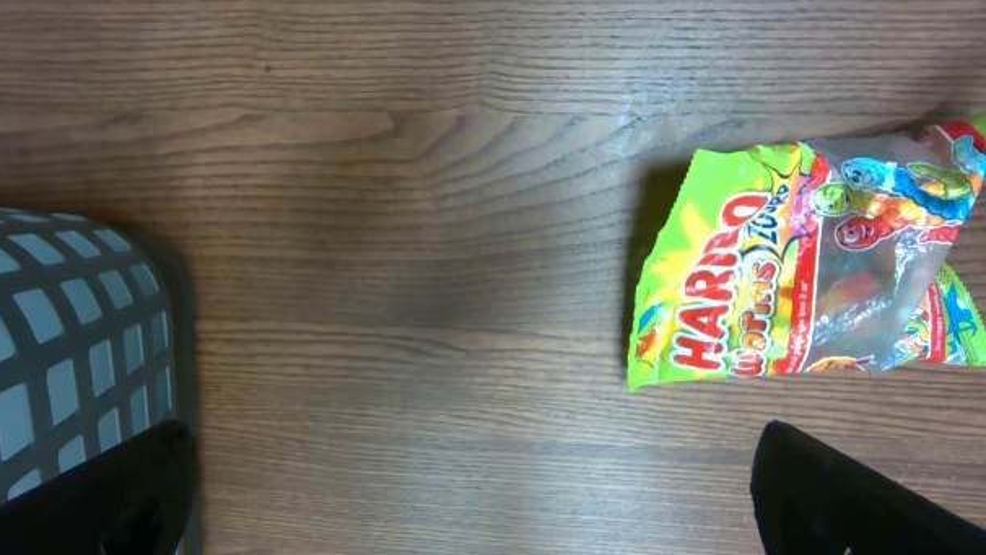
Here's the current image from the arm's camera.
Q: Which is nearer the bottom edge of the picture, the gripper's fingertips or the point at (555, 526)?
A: the point at (555, 526)
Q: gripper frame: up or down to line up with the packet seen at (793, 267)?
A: down
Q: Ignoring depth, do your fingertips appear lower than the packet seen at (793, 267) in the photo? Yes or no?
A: yes
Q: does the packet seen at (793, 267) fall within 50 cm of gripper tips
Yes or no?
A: yes
